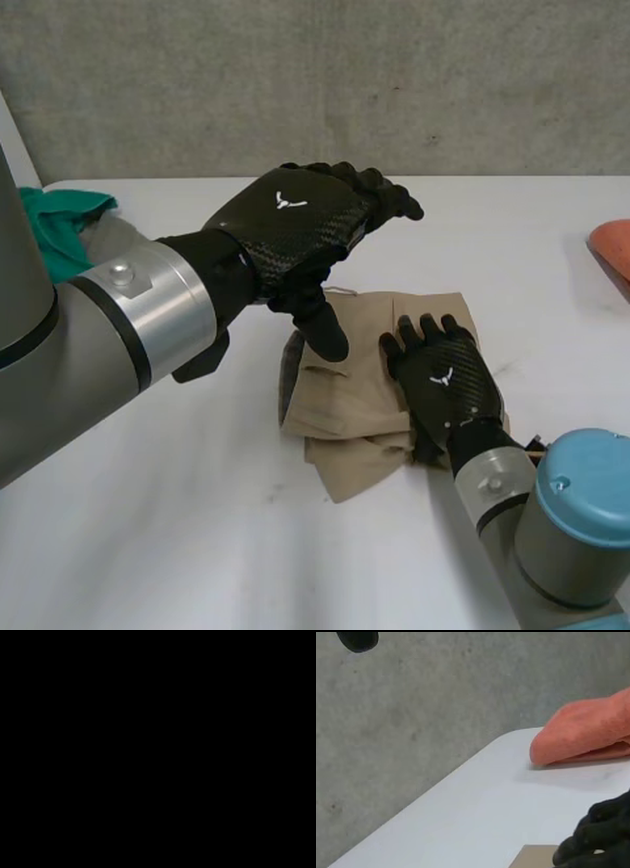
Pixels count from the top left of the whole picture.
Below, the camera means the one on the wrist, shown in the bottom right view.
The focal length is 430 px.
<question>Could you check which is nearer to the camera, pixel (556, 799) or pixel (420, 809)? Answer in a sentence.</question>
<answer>Weighing pixel (556, 799) against pixel (420, 809) for camera distance, the nearer is pixel (556, 799).</answer>
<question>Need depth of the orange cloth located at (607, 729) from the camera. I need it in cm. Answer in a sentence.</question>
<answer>The z-distance from the camera to the orange cloth located at (607, 729) is 59.4 cm.</answer>
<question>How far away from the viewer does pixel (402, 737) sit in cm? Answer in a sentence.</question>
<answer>The range from the camera to pixel (402, 737) is 83.5 cm.</answer>
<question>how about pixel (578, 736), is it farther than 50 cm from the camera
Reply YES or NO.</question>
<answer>YES</answer>
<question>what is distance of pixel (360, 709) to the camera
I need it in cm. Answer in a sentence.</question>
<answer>The camera sees pixel (360, 709) at a depth of 77.7 cm.</answer>
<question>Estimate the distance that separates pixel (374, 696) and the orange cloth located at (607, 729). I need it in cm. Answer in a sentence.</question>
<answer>The estimated distance from the orange cloth located at (607, 729) to pixel (374, 696) is 42.8 cm.</answer>
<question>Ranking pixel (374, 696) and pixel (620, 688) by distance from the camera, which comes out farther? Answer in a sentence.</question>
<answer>Seen from the camera, of pixel (374, 696) and pixel (620, 688) the further one is pixel (620, 688).</answer>
